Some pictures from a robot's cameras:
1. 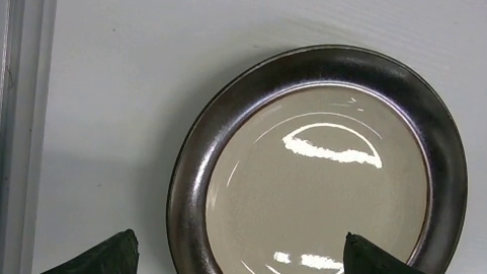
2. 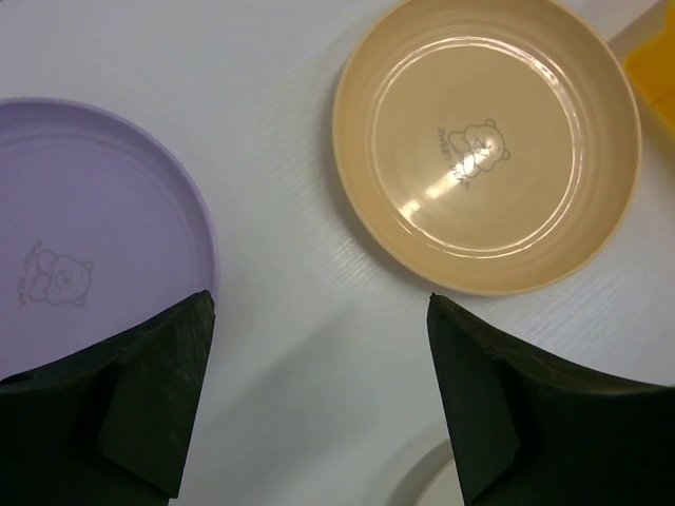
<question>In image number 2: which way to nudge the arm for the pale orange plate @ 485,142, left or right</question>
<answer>right</answer>
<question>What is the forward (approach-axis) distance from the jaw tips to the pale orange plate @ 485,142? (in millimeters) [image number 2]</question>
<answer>153</answer>
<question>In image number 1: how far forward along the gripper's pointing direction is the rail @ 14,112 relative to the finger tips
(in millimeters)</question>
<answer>145</answer>
